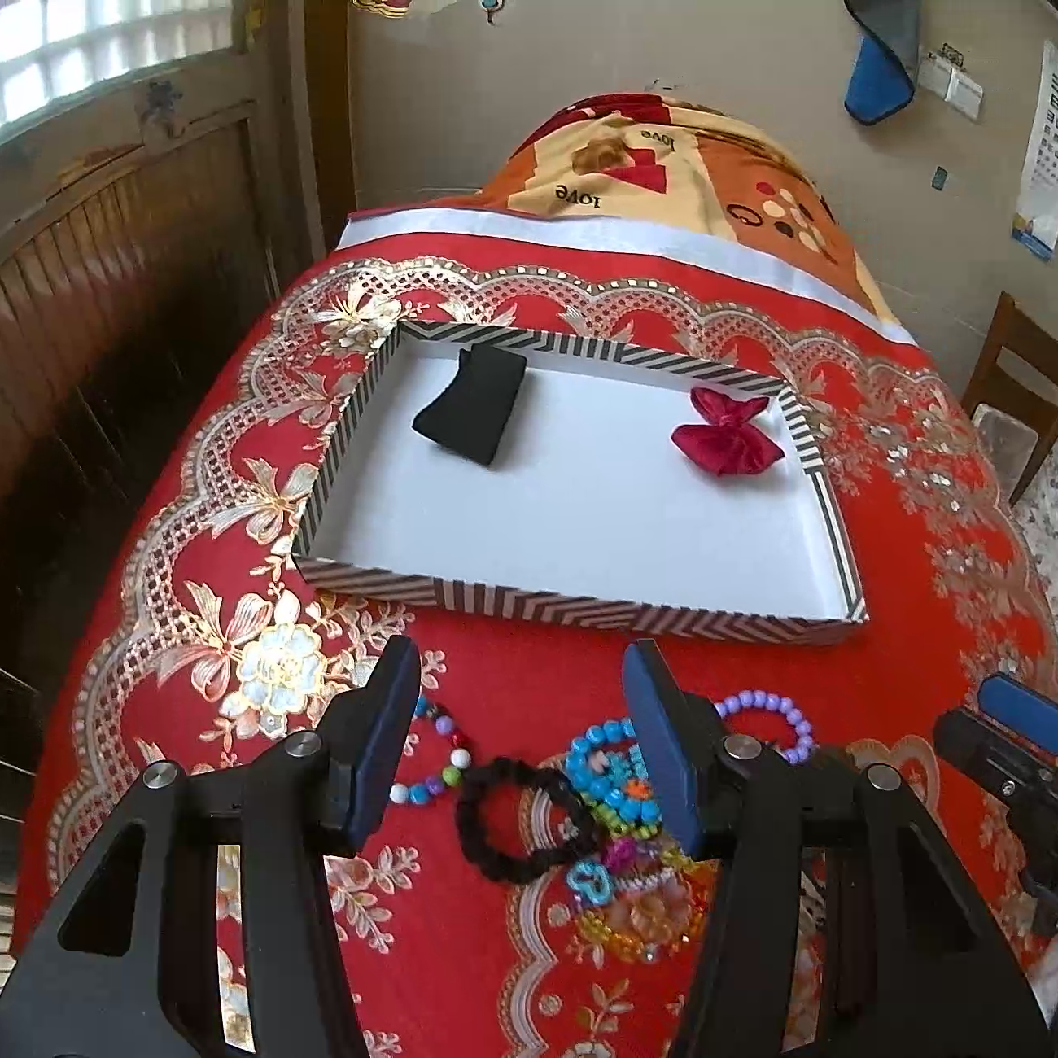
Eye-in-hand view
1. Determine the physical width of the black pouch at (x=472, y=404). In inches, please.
1.9 inches or so.
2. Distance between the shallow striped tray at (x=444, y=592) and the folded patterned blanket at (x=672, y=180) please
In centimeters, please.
That's roughly 55.0 centimeters.
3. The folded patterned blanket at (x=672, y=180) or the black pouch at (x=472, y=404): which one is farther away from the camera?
My answer is the folded patterned blanket.
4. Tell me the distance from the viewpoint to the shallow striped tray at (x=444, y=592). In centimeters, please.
Maybe 24.4 centimeters.
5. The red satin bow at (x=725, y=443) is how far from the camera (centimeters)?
Estimated at 33.2 centimeters.
